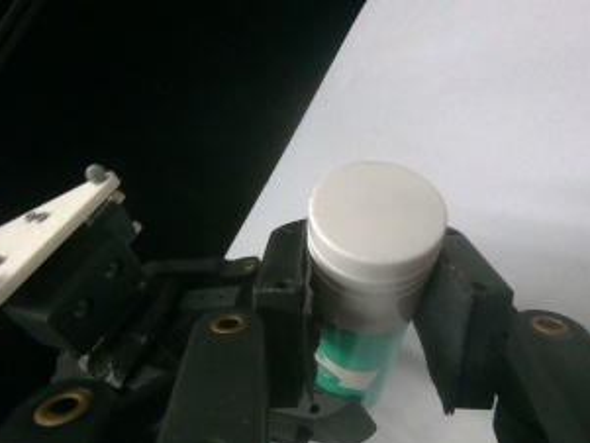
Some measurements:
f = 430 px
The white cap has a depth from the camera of 3.5 inches.
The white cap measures 1.1 inches across.
